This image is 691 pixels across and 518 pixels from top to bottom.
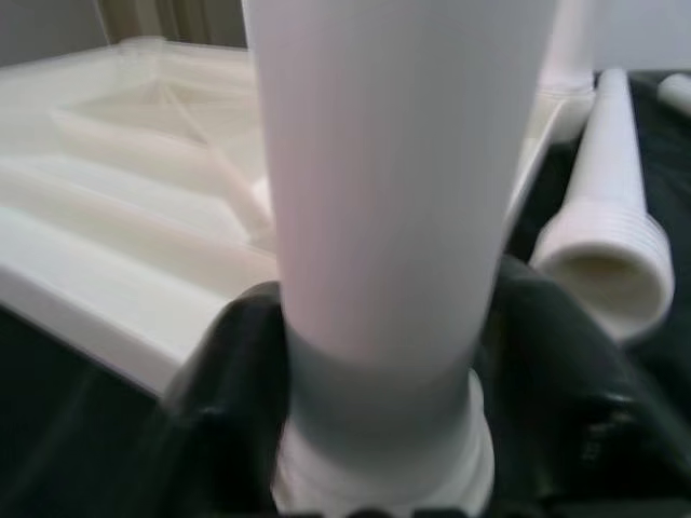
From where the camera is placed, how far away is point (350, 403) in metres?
0.070

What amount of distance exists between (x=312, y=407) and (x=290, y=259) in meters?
0.028

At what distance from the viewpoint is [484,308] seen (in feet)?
0.225

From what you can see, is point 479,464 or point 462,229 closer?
point 462,229

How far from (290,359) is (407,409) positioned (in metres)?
0.021

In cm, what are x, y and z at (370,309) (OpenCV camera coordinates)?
(0.3, 0.8, 6.0)

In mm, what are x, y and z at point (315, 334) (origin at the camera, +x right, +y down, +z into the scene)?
(-5, 12, 66)

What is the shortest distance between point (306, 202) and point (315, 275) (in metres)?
0.011

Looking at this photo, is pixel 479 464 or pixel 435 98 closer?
pixel 435 98

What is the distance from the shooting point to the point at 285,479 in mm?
82

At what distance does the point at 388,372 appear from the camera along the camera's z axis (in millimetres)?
66

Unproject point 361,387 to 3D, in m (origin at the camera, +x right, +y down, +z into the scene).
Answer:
(0.002, 0.021, 0.068)

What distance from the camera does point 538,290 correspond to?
0.067m

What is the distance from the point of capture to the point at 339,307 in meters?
0.061

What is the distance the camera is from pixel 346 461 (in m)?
0.078

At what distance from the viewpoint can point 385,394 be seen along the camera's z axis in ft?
0.225

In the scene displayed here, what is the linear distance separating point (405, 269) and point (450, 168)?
0.014 meters

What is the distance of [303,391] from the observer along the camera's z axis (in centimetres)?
7.5

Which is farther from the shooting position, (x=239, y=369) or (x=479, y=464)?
(x=479, y=464)

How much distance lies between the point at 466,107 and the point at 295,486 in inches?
2.86

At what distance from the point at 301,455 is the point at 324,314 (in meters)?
0.036
